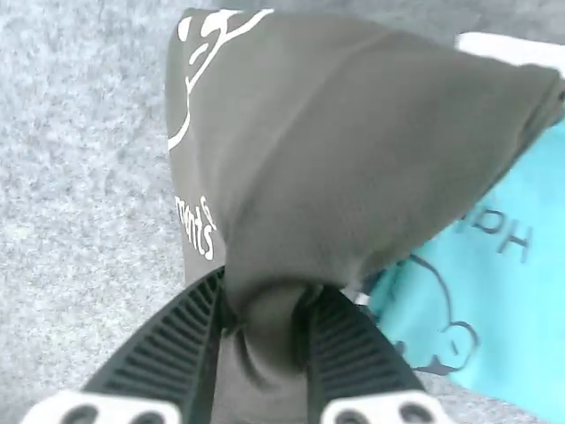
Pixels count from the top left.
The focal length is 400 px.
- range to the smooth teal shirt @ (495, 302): 20 cm.
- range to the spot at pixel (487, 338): 21 cm.
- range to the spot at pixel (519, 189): 19 cm.
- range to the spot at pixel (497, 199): 19 cm.
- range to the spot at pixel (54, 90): 22 cm.
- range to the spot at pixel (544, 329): 20 cm.
